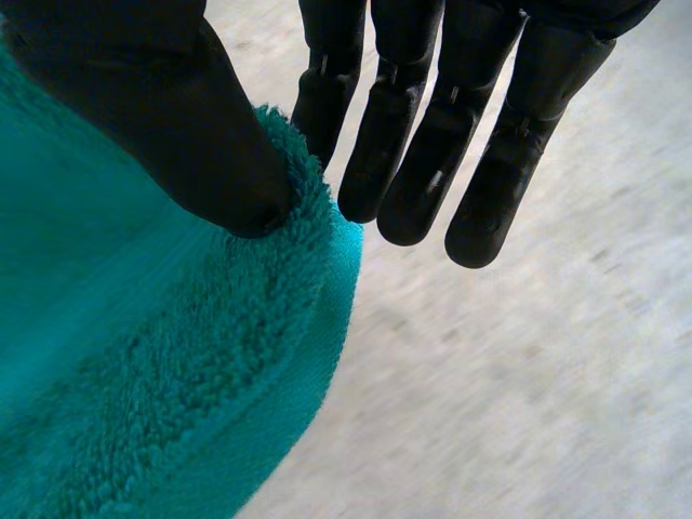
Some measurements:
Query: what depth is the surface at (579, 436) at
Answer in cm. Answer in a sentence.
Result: The range from the camera to the surface at (579, 436) is 49.5 centimeters.
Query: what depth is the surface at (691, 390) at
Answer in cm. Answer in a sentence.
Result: The range from the camera to the surface at (691, 390) is 53.2 centimeters.
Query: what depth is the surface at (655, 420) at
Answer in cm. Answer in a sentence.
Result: The range from the camera to the surface at (655, 420) is 51.3 centimeters.
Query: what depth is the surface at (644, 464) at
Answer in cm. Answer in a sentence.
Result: The range from the camera to the surface at (644, 464) is 48.9 centimeters.
